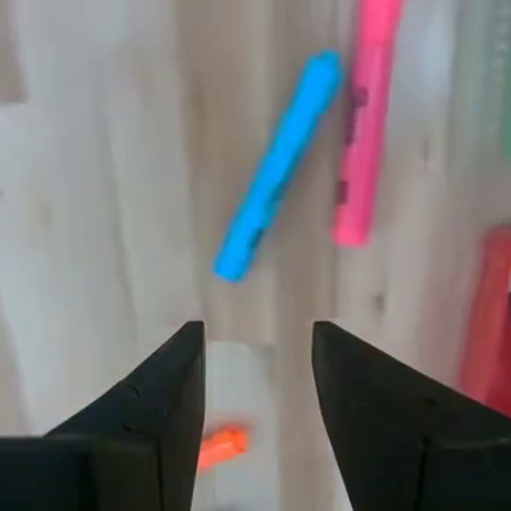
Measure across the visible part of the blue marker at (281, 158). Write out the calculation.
True size ≈ 12.1 cm
Opposite edges: (223, 277), (334, 51)
Size in pixels = √((334 − 223)² + (277 − 51)²) = 252 px
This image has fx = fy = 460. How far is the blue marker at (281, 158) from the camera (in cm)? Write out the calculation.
Depth = focal length × true size / size in pixels = 460 × 12.1 / 252 = 22.1 cm
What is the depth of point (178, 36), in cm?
22.7
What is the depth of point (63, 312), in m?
0.30
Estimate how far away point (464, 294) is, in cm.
24.3
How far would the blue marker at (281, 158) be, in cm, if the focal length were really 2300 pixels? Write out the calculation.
Depth = focal length × true size / size in pixels = 2300 × 12.1 / 252 = 110.4 cm
